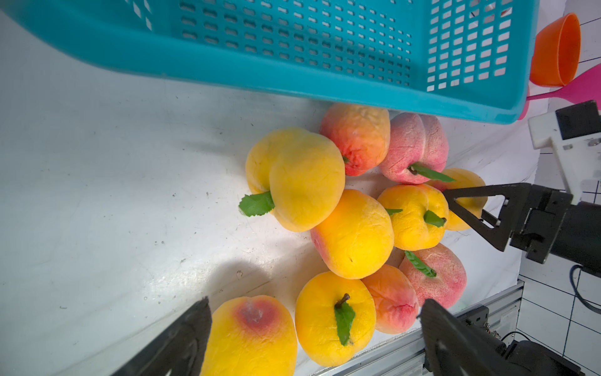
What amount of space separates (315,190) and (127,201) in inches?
5.51

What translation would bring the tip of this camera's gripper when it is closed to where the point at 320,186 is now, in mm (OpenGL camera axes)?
(8, 51, -49)

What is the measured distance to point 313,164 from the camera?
141 mm

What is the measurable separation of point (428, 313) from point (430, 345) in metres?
0.011

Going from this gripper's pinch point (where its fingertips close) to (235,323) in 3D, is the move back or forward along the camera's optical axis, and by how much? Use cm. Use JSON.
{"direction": "forward", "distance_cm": 6.0}

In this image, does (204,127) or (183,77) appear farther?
(204,127)

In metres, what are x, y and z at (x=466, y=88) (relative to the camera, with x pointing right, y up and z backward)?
(0.181, 0.108, -0.242)

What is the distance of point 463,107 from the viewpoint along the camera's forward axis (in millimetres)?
163

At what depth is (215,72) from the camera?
0.084 metres

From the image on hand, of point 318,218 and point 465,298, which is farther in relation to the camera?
point 465,298

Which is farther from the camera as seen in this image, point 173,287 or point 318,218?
point 173,287

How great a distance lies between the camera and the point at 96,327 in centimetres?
15.7

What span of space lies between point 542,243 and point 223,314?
0.953ft

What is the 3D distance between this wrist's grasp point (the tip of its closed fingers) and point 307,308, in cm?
10.7

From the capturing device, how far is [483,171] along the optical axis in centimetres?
39.4

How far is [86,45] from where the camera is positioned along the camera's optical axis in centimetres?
6.7

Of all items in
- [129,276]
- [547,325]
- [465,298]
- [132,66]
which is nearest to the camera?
[132,66]

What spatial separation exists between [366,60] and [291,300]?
0.265 metres

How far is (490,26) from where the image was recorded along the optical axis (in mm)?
224

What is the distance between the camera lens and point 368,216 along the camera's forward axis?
0.581 ft

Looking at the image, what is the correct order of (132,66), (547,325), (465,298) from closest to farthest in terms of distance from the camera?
(132,66), (465,298), (547,325)

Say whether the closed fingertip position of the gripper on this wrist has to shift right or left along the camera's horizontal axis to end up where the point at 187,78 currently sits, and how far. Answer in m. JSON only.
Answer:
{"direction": "left", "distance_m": 0.046}

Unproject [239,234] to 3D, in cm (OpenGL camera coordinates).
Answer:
(-6.4, -4.1, -19.8)

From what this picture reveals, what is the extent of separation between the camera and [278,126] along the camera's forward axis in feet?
0.666

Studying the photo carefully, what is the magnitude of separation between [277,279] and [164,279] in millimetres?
100

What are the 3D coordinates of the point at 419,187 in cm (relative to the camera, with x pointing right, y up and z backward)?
(12.5, 0.1, -23.7)

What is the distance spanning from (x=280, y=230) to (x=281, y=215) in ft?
0.226
